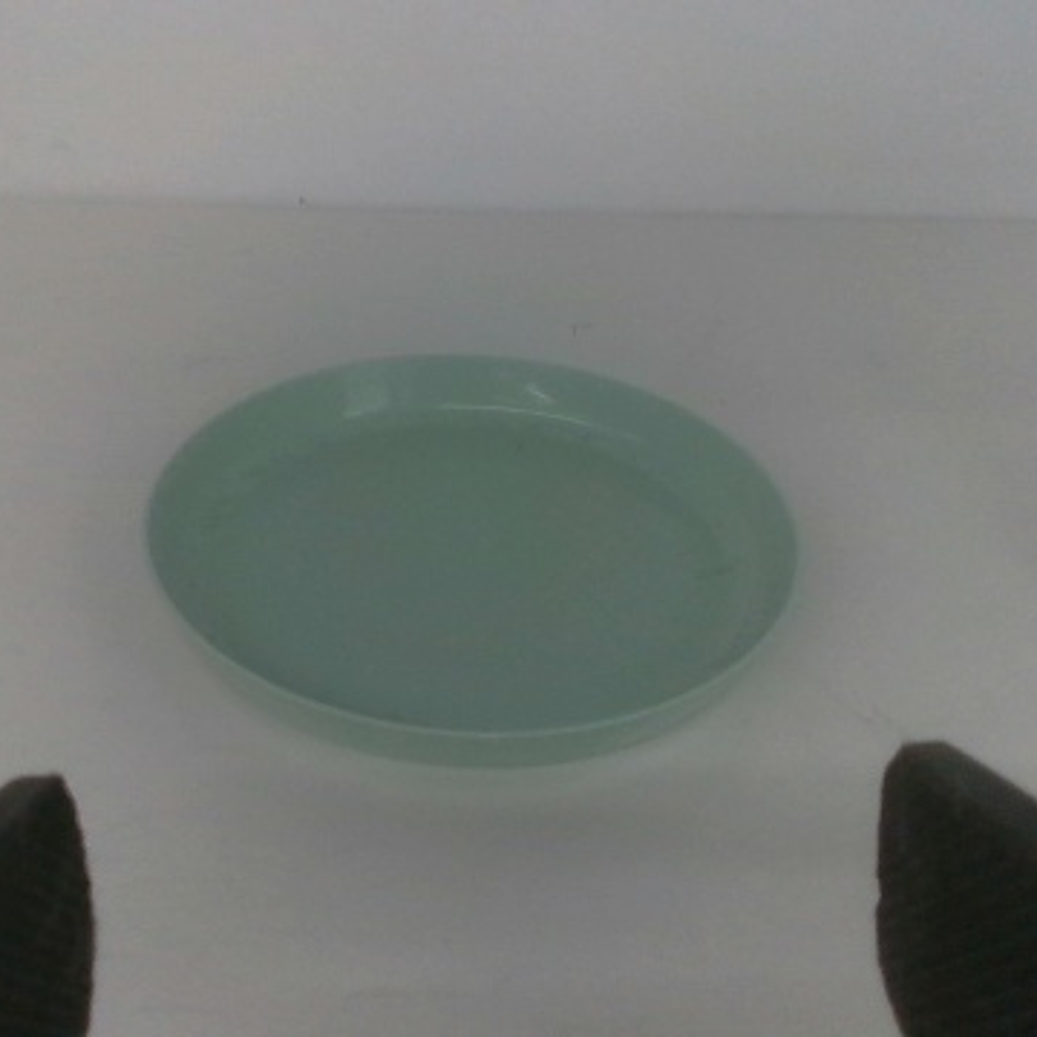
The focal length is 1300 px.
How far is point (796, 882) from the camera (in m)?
0.28
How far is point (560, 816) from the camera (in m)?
0.30
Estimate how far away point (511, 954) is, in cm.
26.8
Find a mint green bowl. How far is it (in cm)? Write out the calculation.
Location: (473, 554)
Opposite edges: (198, 435), (743, 653)
Apparent size = √((743 − 198)² + (653 − 435)²) = 587 px
True size ≈ 17.7 cm
Distance = focal length × true size ÷ apparent size = 1300 × 17.7 ÷ 587 = 39.2 cm
